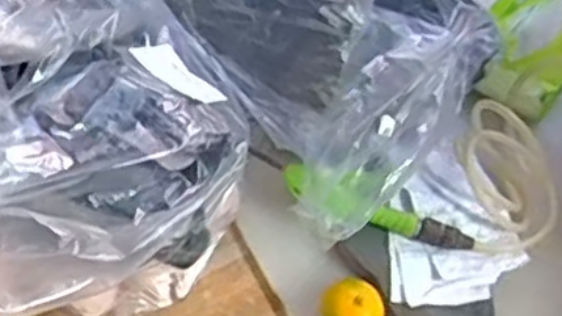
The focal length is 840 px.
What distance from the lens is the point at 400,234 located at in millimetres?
791

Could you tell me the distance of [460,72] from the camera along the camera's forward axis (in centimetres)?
76.6

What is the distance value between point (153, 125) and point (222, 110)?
62mm

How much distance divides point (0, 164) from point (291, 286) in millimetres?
337

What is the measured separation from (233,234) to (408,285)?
6.80 inches

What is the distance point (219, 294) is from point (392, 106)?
23.7cm

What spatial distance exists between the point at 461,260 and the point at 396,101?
17.2 centimetres

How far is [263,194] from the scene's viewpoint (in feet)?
2.593

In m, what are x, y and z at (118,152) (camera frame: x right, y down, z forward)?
(-0.110, -0.004, 0.567)

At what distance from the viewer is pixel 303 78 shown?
0.785 metres

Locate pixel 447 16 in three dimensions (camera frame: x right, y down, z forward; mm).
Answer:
(151, -129, 788)

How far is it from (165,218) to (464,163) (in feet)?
1.258

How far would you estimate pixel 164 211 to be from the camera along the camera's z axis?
562 mm

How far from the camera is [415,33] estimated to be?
0.768 m

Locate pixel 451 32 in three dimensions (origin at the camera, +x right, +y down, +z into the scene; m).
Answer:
(0.153, -0.113, 0.778)

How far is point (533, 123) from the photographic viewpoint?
919 mm

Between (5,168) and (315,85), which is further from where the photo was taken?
(315,85)

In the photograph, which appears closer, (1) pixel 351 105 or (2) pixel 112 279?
(2) pixel 112 279

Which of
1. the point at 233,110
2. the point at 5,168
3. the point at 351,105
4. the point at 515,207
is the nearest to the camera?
the point at 5,168

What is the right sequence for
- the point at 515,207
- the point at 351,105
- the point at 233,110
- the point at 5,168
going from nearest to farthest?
the point at 5,168 < the point at 233,110 < the point at 351,105 < the point at 515,207

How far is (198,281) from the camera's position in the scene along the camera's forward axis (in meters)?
0.786

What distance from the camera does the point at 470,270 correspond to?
0.781m

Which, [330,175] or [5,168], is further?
[330,175]
